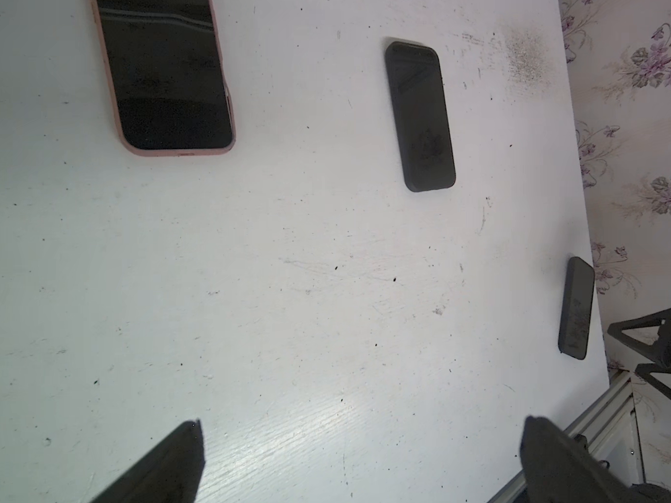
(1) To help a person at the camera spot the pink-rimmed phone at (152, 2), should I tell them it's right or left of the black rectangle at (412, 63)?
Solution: Left.
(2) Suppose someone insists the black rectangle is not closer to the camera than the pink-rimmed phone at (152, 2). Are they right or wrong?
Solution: Right.
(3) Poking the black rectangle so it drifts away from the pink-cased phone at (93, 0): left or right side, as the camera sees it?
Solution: Left.
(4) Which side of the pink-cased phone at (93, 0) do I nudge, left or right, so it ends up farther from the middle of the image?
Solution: Right.
